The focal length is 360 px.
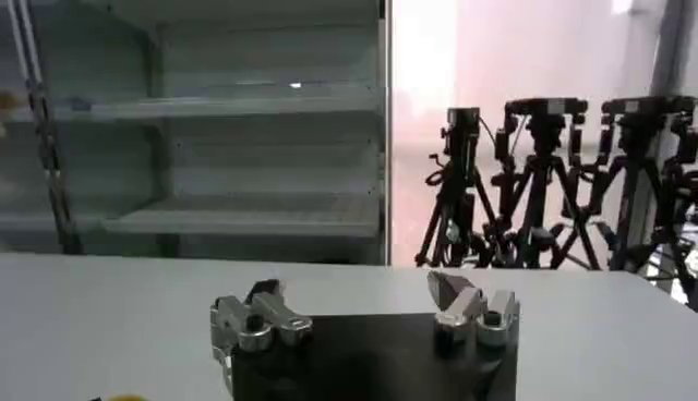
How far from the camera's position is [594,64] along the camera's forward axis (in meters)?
1.401

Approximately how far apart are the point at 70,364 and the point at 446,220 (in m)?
0.959

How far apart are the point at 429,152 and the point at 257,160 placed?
2.202 ft

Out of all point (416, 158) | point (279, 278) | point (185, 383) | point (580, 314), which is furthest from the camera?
point (416, 158)

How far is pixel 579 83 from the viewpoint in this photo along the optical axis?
1420 mm

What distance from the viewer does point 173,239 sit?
1.519m

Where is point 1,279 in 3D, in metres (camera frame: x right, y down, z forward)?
(-0.589, 0.120, 0.600)

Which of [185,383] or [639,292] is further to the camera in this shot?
[639,292]

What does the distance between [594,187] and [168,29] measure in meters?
1.676

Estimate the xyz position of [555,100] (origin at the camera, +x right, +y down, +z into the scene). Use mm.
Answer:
(610, -322, 1081)

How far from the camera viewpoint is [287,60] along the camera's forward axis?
1.373 m

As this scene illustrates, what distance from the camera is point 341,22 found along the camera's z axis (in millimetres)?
1321

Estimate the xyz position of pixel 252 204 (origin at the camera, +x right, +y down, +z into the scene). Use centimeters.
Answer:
(-36.9, -1.2, 132.3)

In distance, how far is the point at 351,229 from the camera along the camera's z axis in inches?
42.06

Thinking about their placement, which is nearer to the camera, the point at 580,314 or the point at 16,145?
the point at 580,314

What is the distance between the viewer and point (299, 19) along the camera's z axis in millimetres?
1318

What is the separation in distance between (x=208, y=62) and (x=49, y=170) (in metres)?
0.668

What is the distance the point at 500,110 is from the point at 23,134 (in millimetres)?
1930

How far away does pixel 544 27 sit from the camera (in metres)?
1.380

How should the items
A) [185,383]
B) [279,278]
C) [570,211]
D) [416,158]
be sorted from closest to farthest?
1. [185,383]
2. [279,278]
3. [570,211]
4. [416,158]

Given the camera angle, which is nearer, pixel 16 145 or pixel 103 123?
pixel 103 123

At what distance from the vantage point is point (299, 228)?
1.095 meters

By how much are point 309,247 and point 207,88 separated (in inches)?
29.46
